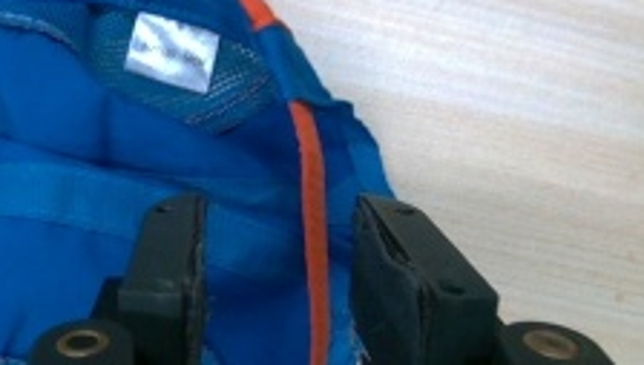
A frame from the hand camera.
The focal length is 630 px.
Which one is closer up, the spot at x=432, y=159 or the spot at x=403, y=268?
The spot at x=403, y=268
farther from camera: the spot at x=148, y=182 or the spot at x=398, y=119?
The spot at x=398, y=119
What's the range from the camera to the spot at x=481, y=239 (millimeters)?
189 millimeters
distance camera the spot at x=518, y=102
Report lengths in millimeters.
196 millimeters
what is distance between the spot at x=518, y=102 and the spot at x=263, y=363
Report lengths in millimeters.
107 millimeters
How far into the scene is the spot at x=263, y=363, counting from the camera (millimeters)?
159 millimeters
